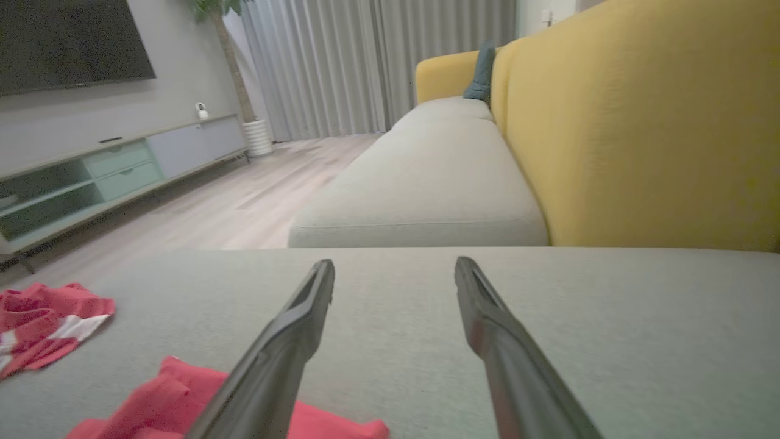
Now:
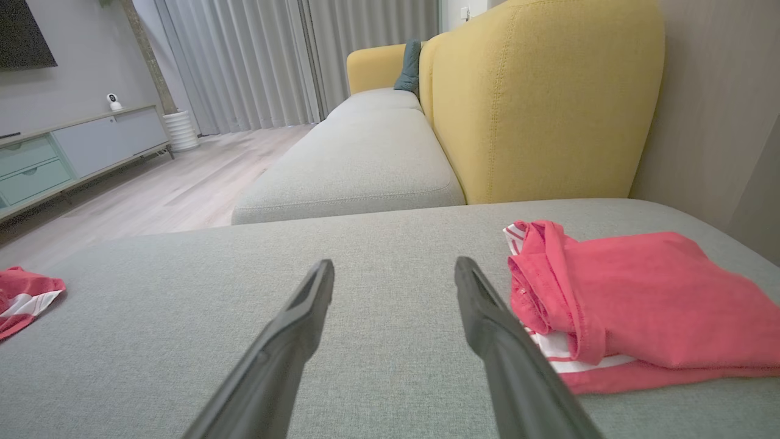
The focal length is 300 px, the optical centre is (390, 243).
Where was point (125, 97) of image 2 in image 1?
[211, 106]
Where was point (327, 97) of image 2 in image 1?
[394, 106]
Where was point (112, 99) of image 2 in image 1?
[200, 107]
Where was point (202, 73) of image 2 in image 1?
[279, 84]
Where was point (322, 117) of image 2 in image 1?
[387, 126]
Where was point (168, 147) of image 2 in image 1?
[246, 153]
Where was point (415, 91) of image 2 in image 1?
[487, 100]
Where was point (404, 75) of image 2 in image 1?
[476, 83]
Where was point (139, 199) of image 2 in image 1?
[216, 200]
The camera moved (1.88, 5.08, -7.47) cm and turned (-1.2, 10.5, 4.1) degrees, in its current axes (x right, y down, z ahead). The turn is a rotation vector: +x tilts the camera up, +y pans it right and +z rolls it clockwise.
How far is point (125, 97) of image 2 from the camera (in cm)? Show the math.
Same point in image 1: (211, 106)
Lens distortion: too large to triangulate
Estimated depth ≈ 271.2 cm
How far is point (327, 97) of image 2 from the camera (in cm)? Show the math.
Same point in image 1: (394, 106)
Lens distortion: small
Corrected for the turn = (394, 106) rotated by (1.2, -10.5, -4.1) degrees = (328, 98)
Disparity in x = 328 - 327 = 1 px, too small to triangulate
Estimated depth ≈ 356.8 cm
